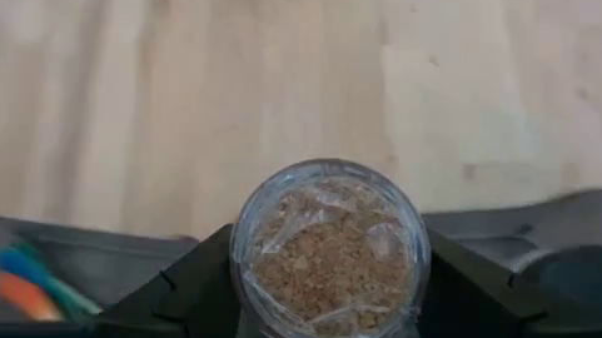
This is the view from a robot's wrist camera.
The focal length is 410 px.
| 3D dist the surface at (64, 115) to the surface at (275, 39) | 18.6 cm |
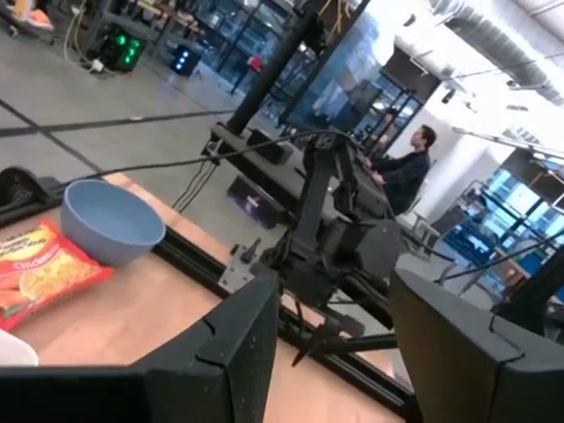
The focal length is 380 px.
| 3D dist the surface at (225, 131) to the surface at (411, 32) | 436.5 cm |
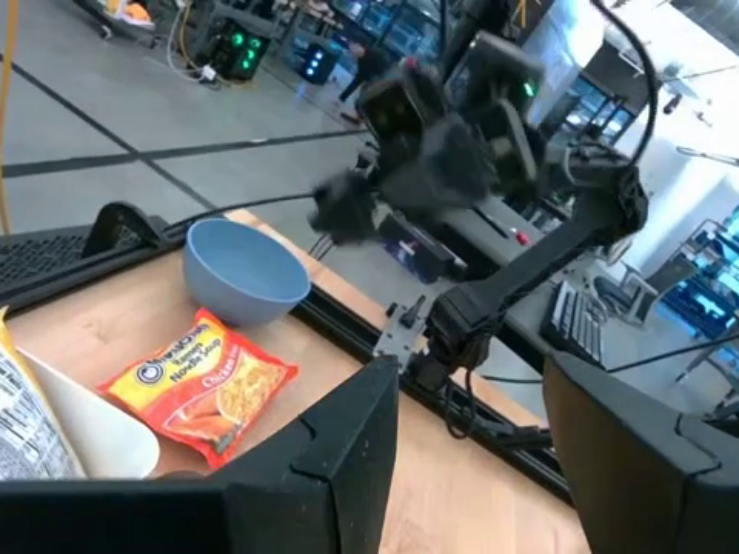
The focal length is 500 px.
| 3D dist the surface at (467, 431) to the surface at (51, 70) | 317.7 cm |
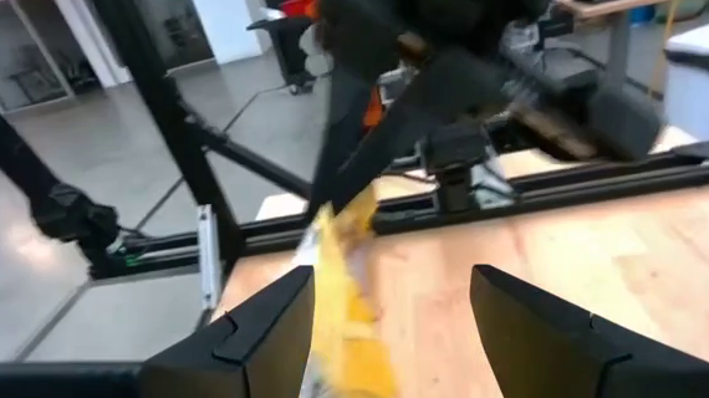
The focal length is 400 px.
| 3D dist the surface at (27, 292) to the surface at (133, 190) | 104.7 cm |
